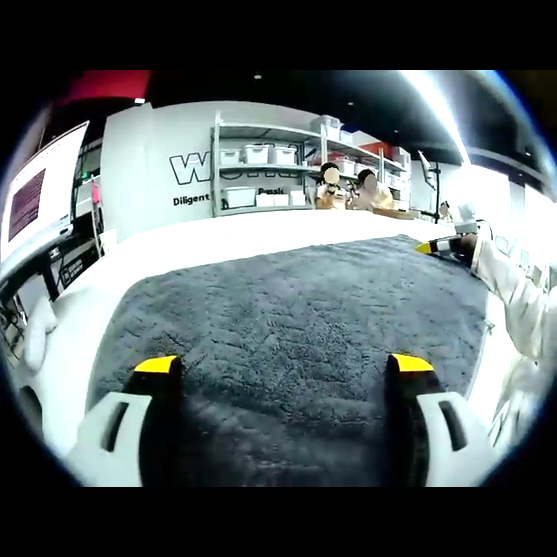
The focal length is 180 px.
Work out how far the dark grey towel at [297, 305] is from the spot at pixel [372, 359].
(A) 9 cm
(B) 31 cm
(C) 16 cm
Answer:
A
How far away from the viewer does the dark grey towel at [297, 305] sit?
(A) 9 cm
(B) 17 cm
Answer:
B
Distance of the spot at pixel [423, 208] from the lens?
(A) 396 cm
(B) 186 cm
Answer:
A
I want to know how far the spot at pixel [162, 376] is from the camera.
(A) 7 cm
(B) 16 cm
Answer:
A
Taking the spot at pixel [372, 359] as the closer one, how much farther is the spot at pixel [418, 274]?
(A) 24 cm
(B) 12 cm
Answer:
B
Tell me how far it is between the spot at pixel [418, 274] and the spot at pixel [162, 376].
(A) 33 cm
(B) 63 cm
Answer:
A
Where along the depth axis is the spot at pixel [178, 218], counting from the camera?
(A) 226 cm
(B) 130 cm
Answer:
A
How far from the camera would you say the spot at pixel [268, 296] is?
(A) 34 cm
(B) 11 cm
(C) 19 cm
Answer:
C
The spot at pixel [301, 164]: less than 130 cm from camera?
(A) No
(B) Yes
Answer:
A
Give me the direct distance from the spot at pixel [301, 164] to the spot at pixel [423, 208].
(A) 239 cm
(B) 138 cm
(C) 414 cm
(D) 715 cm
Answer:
C
